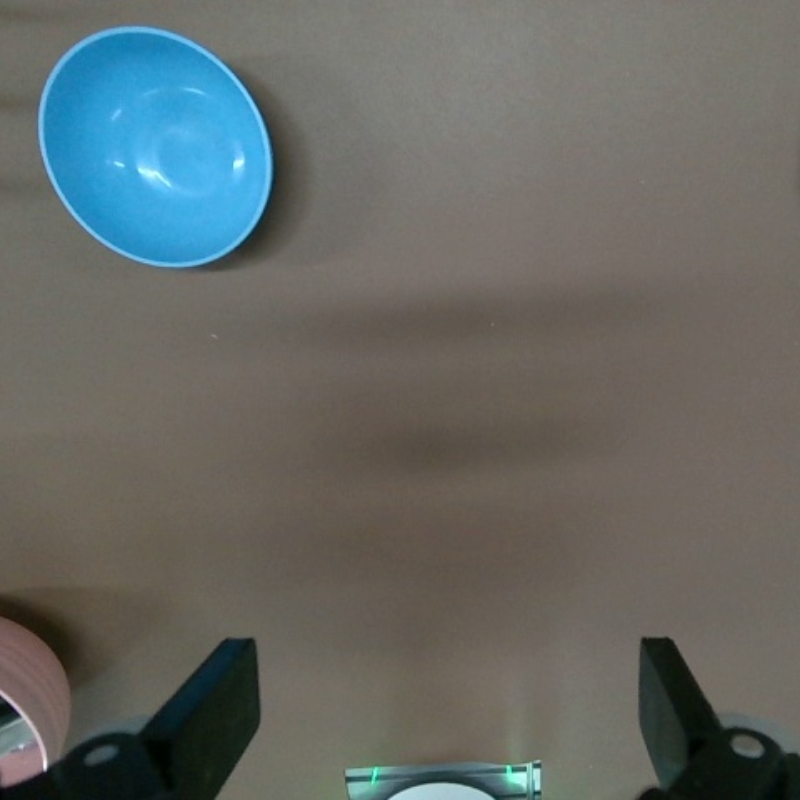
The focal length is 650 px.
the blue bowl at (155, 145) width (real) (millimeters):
133
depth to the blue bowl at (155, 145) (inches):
16.5
